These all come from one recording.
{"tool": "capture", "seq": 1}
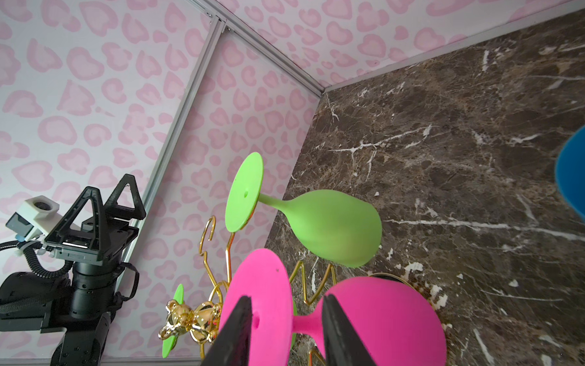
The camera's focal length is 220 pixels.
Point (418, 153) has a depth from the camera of 0.417 m.
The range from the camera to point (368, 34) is 0.523 m.
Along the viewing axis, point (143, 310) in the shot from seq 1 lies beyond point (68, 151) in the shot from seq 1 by 0.135 m.
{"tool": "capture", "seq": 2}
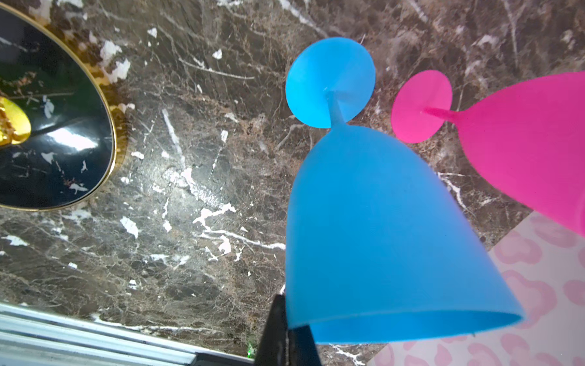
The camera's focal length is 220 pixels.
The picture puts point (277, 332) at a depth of 0.070 m.
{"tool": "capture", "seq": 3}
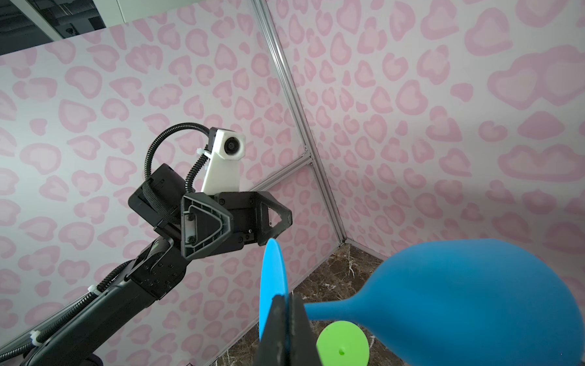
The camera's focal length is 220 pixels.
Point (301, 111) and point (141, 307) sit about 0.698 m from each other.
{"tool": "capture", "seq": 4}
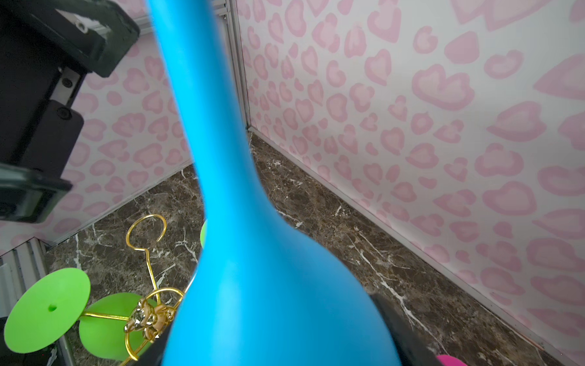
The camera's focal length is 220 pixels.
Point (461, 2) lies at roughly 0.333 m from the camera.
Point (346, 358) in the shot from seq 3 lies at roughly 0.299 m from the camera.
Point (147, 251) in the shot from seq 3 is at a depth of 0.329 m.
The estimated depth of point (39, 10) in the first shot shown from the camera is 0.482 m.
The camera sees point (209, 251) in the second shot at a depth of 0.275 m.
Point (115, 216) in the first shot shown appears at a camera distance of 0.371 m.
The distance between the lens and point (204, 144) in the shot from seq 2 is 0.221 m.
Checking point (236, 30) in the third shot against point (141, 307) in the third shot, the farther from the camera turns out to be point (236, 30) in the third shot.
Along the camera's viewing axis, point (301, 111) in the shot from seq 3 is 0.810 m out.
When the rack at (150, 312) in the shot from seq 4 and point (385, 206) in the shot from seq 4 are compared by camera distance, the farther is point (385, 206) in the shot from seq 4.
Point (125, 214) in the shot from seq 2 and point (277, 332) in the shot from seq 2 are 0.242 m apart.
